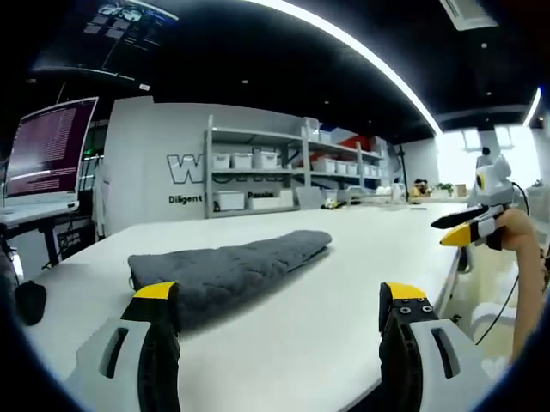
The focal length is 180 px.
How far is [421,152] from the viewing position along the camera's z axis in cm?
442.2

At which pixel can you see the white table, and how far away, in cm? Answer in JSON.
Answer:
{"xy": [344, 283], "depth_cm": 21.7}

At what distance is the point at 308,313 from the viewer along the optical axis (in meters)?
0.16

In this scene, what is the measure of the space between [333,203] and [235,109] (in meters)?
2.59

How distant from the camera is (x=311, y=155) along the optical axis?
3.78 m

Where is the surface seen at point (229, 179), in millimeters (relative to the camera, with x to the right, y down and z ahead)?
(-797, -420, 2900)

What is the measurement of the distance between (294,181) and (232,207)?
4.572 feet

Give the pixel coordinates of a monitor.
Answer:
[50, 150]

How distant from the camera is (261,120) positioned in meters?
3.18

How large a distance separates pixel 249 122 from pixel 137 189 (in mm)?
2221

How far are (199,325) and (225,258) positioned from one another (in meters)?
0.09

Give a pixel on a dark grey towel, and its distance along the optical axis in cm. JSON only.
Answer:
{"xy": [230, 264], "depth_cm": 20.1}

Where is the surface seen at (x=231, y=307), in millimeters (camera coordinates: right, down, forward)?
(-52, 114, 176)

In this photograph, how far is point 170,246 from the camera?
1.415 feet

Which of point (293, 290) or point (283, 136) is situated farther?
point (283, 136)

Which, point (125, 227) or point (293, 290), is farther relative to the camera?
point (125, 227)

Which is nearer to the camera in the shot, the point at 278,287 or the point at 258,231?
the point at 278,287

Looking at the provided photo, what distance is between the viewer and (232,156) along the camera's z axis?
249.8cm

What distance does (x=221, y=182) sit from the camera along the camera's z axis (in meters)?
2.83

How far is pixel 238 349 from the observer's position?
0.358ft
